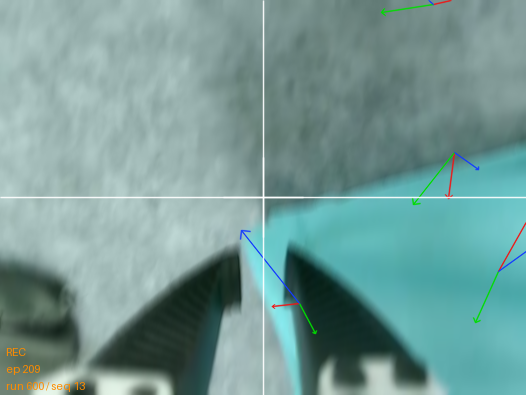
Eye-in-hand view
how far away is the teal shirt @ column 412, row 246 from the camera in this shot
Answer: around 15.0 cm
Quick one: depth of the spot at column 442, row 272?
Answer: around 15.3 cm
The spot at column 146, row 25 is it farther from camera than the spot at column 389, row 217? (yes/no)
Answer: no
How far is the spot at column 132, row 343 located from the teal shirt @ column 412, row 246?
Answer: around 11.1 cm
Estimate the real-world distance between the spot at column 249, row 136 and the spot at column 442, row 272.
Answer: around 9.6 cm
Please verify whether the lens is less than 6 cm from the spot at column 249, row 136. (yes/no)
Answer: no
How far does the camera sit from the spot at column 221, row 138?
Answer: around 13.6 cm
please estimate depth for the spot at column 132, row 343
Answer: around 8.8 cm
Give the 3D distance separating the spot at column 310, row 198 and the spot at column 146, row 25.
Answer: around 8.4 cm
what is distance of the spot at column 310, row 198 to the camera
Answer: around 14.5 cm
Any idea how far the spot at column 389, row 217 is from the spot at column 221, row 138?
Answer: around 7.2 cm
